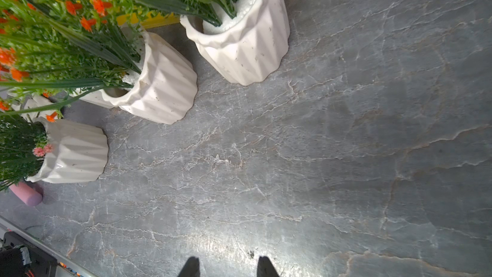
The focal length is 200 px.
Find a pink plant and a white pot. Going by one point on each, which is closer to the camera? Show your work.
Pink plant: pixel (39, 151), depth ≈ 23.0 cm
White pot: pixel (75, 163), depth ≈ 28.7 cm
Compare the depths: 23.0 < 28.7
Answer: pink plant
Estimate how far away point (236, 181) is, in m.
0.231
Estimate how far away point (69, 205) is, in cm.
36.1
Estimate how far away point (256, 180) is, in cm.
22.1
